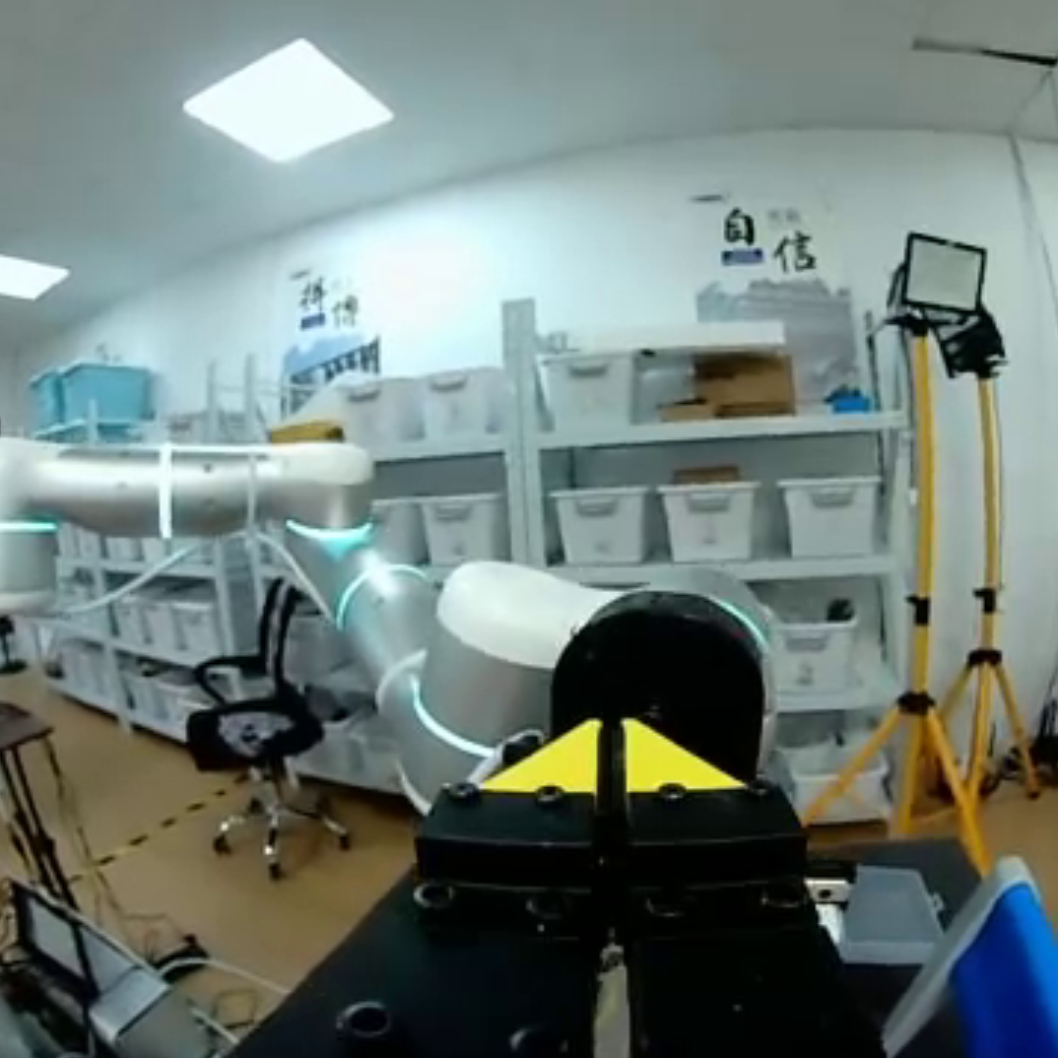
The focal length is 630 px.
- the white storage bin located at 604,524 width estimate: 258 millimeters.
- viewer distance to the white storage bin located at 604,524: 1868 millimeters.
